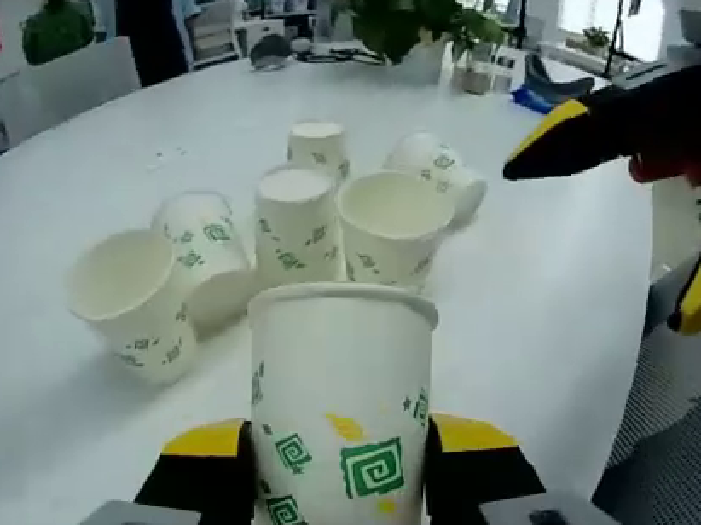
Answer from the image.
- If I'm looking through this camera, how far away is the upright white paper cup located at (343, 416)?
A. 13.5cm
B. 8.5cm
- B
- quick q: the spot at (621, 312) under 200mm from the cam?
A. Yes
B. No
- B
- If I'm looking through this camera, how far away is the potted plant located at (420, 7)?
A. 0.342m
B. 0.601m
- B
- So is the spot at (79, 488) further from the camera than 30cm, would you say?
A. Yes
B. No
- B
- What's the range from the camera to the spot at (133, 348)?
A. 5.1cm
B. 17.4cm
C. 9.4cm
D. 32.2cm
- B
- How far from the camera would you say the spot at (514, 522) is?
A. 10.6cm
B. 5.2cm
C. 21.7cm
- B
